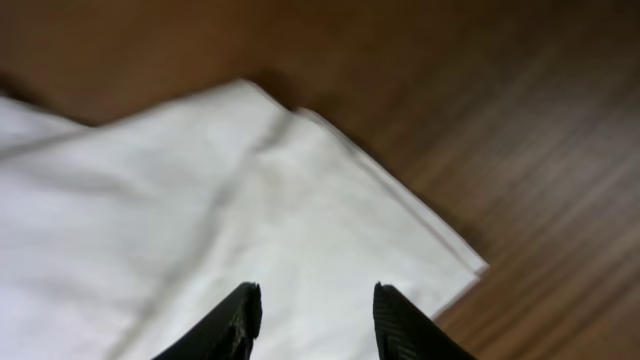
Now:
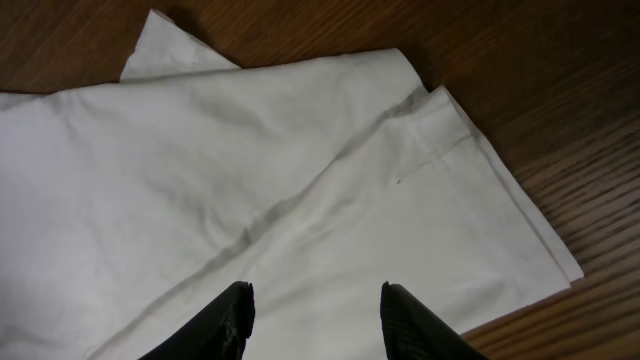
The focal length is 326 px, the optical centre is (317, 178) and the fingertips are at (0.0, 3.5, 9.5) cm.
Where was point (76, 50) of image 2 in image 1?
out of view
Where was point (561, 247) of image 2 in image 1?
[459, 242]
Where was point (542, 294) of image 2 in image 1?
[454, 291]
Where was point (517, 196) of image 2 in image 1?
[408, 201]
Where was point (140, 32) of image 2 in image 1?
out of view
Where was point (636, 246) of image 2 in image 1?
[522, 224]
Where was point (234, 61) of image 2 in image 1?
[79, 121]
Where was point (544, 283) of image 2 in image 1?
[453, 281]
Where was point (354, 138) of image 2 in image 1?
[228, 180]
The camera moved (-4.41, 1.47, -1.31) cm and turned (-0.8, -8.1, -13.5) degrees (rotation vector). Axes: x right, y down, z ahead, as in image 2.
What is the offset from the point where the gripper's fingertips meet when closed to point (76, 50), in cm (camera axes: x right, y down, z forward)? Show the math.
In image 1: out of view, so can't triangulate
Estimated depth ≈ 23.4 cm
Right of the camera ≈ -17.5 cm
Down from the camera ≈ -9.4 cm
Offset = (right, down, depth) - fingertips = (-17.5, -9.4, 23.4) - (0.0, 3.5, 9.5) = (-17.5, -12.9, 13.9) cm
Between the fingers? no
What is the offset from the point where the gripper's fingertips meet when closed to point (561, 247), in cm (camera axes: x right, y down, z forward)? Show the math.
In image 1: (459, 242)
Lens distortion: small
With the camera's turn undone = (459, 242) rotated by (0.8, 8.1, 13.5) degrees = (496, 281)
Parallax in x = 496 - 561 = -65 px
Pixels from centre = 496 - 317 = 179 px
Depth = (focal length * move right - pixels from centre * move ahead) / parallax = (326 * (-4.41) - 179 * (-1.31)) / (-65) = (-1437.66 - (-234.49)) / (-65) = -1203.17 / (-65) = 18.5 cm
Right of the camera ≈ 14.1 cm
Down from the camera ≈ 4.0 cm
Offset = (right, down, depth) - fingertips = (14.1, 4.0, 18.5) - (0.0, 3.5, 9.5) = (14.1, 0.5, 9.0) cm
Between the fingers? no
